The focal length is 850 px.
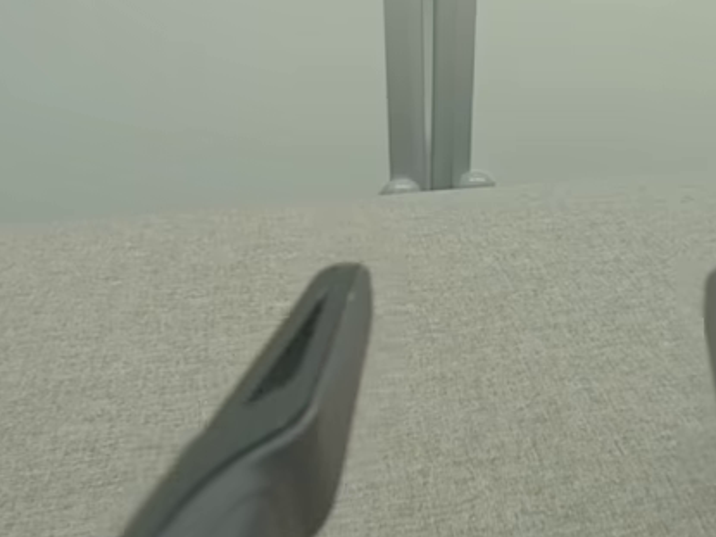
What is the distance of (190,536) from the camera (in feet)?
0.236

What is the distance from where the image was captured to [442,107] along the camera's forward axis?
76.0 centimetres

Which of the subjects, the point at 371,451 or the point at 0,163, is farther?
the point at 0,163

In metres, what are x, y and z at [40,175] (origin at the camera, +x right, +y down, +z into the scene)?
(-0.258, -0.078, 0.750)

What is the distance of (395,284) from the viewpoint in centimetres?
37.1

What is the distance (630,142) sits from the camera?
0.793m

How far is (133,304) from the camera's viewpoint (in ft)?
1.212

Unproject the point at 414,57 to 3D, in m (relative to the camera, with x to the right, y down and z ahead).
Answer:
(0.051, -0.184, 0.733)

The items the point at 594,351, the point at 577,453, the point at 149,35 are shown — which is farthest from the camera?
the point at 149,35

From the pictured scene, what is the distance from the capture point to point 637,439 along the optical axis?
10.75 inches

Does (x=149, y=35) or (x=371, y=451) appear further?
(x=149, y=35)

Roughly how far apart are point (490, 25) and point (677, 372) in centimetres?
49.3

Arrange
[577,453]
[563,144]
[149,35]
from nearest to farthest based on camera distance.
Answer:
[577,453] → [149,35] → [563,144]

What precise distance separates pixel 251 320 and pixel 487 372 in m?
0.100

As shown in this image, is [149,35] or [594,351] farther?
[149,35]

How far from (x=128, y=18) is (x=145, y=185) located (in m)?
0.143

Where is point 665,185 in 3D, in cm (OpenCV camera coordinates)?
(17.5, -4.8, 45.9)

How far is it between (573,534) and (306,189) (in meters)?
0.566

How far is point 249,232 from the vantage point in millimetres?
428

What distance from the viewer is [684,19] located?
73.4 cm

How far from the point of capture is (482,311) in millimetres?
346

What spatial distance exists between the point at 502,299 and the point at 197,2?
1.468 ft

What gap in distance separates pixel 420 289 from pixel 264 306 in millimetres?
65
